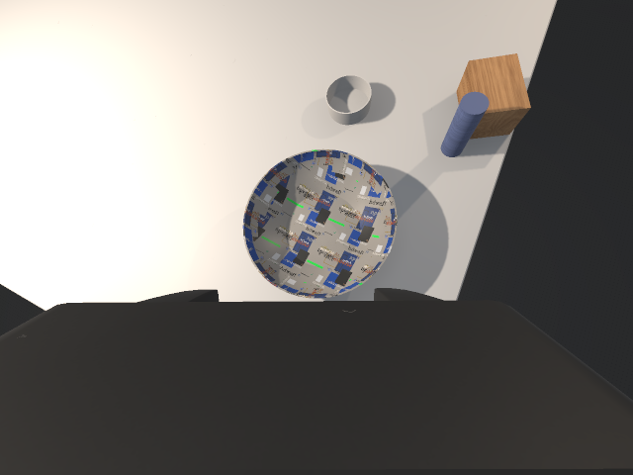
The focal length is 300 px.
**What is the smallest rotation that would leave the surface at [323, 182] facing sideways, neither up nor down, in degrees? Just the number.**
52

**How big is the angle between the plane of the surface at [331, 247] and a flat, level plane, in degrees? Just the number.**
0

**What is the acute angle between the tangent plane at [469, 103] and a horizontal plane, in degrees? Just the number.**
0

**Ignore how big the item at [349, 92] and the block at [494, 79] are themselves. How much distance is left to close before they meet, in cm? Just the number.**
12

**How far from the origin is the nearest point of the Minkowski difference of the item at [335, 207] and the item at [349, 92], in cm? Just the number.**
7

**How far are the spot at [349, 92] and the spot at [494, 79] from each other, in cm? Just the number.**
19

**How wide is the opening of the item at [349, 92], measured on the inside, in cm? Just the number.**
6

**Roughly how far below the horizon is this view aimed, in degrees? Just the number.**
73

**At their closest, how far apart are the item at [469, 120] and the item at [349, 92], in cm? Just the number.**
11

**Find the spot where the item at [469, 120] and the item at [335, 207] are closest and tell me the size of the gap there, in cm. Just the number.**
10

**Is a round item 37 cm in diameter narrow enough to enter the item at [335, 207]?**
No.

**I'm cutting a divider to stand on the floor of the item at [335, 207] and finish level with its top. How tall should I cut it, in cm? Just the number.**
4

